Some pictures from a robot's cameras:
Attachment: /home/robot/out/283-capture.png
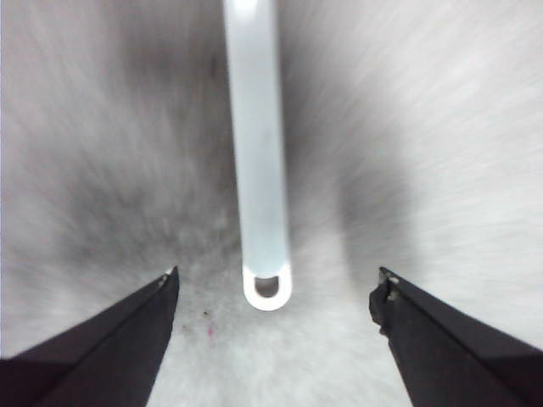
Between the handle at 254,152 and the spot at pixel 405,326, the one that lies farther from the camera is the handle at 254,152.
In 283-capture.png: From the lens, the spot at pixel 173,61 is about 16.3 cm away.
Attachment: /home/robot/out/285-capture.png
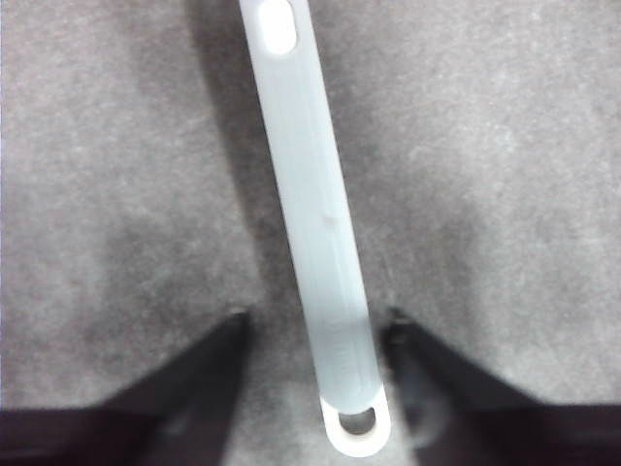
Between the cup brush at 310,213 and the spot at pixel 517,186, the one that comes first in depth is the cup brush at 310,213.
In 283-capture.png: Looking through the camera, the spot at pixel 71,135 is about 15.6 cm away.
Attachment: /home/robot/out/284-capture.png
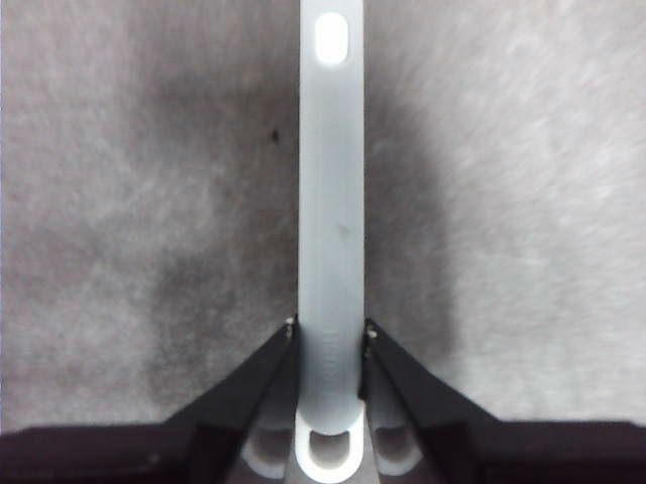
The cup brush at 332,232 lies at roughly 11.8 cm from the camera.
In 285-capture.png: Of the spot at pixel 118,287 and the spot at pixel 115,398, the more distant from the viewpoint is the spot at pixel 118,287.
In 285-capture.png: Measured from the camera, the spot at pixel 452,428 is 8.5 cm away.
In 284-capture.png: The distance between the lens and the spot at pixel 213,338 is 13.8 cm.
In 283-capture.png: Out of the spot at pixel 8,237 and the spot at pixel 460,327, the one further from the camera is the spot at pixel 8,237.
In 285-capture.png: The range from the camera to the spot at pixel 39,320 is 13.3 cm.
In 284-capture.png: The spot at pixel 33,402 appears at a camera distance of 12.9 cm.
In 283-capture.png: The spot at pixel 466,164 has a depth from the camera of 17.9 cm.
